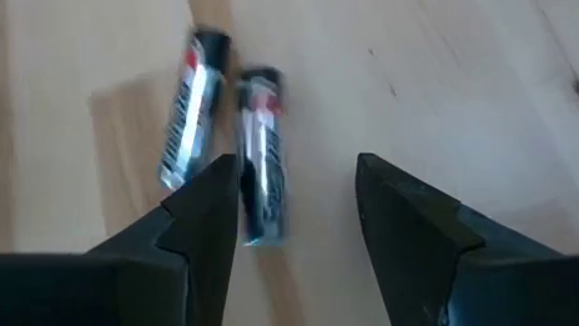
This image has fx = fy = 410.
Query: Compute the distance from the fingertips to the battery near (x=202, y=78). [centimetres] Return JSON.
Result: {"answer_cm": 3.9}
